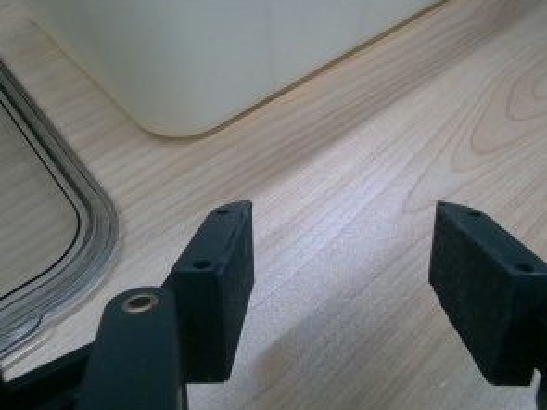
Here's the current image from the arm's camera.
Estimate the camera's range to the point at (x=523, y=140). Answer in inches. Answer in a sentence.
The camera is separated from the point at (x=523, y=140) by 6.4 in.
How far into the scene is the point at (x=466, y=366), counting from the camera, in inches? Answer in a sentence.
The point at (x=466, y=366) sits 4.3 in from the camera.
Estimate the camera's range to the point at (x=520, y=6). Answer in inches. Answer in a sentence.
The range from the camera to the point at (x=520, y=6) is 9.1 in.
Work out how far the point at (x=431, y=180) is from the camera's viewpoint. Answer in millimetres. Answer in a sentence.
The camera is separated from the point at (x=431, y=180) by 154 mm.
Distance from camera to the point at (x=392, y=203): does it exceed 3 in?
yep
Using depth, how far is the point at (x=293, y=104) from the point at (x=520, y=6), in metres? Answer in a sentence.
The estimated distance from the point at (x=520, y=6) to the point at (x=293, y=104) is 0.162 m.
